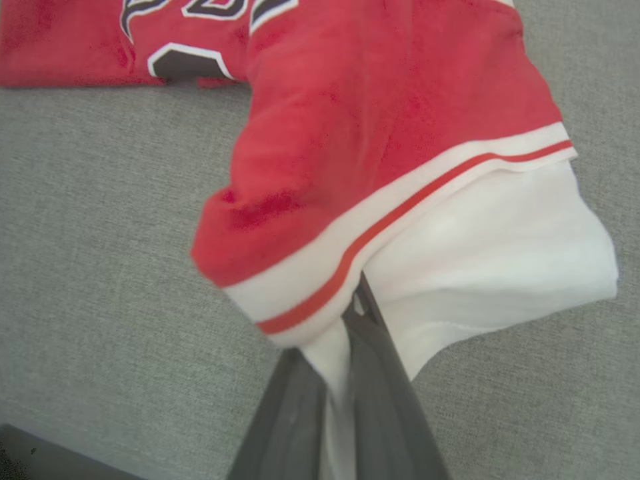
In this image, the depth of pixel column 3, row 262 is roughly 6.0 in.
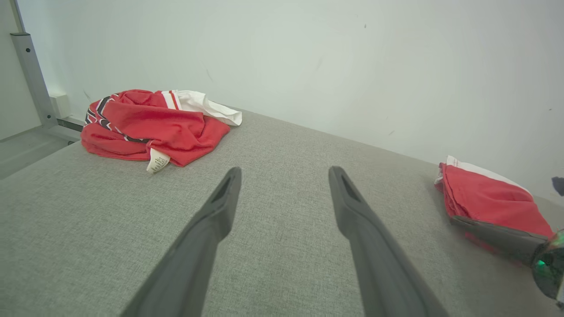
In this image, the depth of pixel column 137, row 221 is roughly 8.4 in.
